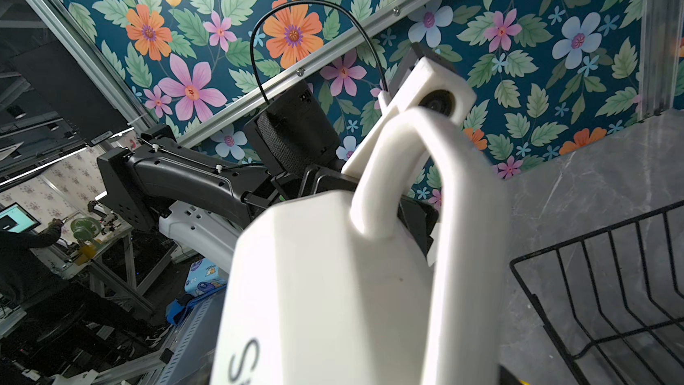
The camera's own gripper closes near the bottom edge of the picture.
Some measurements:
Tool tip moves 20 inches along its heading. Still short of the dish rack located at (x=657, y=313) afterwards?
nope

Estimate how far the dish rack located at (x=657, y=313) sits to the left or right of the gripper tips. [inches] Round it. Positive means right.
14

